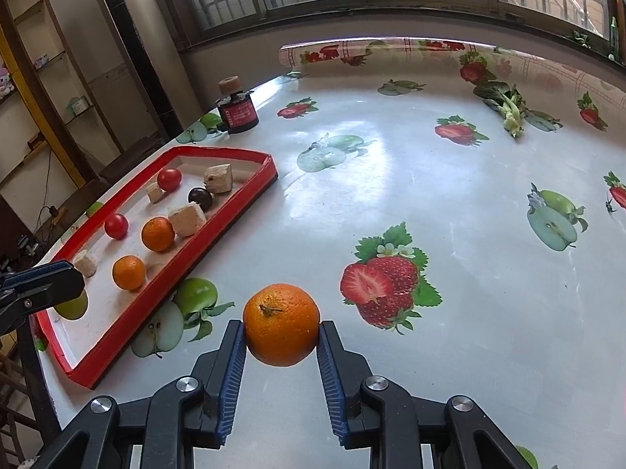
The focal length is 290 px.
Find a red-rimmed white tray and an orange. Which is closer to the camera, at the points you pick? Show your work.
Red-rimmed white tray: at (111, 328), depth ≈ 20.1 cm
Orange: at (280, 317), depth ≈ 11.1 cm
Depths: 11.1 < 20.1
Closer: orange
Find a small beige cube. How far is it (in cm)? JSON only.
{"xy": [188, 219], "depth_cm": 27.9}
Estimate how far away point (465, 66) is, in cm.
39.2
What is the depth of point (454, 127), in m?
0.312
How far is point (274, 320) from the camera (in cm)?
11.0
